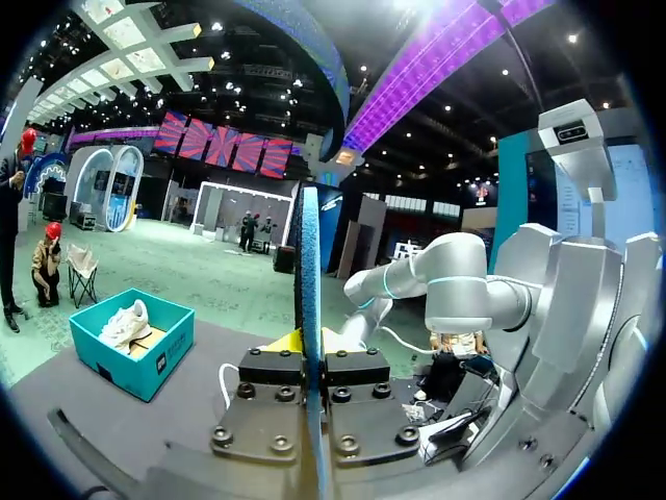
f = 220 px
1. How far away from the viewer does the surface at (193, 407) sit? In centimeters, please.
37.8 cm
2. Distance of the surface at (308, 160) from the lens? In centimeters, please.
664.8 cm
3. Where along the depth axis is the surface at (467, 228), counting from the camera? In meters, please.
5.892 m
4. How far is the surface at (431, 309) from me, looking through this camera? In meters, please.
0.350 m
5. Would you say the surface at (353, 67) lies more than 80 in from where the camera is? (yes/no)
Yes
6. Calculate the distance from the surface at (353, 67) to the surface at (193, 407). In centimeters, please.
568.9 cm
